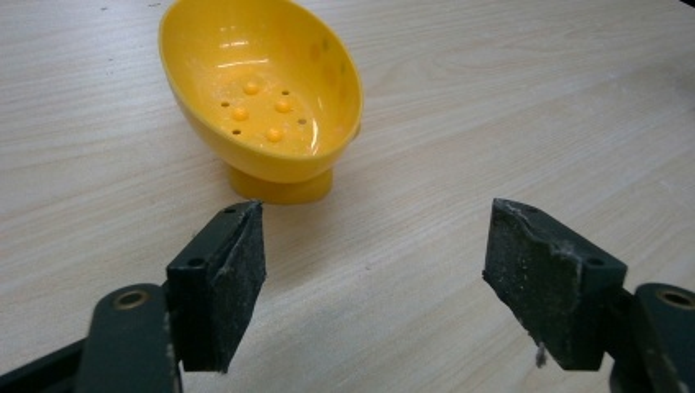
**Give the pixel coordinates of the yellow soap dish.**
(263, 90)

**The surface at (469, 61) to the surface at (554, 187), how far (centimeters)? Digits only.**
13.4

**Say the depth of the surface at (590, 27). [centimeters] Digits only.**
38.4

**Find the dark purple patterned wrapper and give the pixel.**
no dark purple patterned wrapper visible

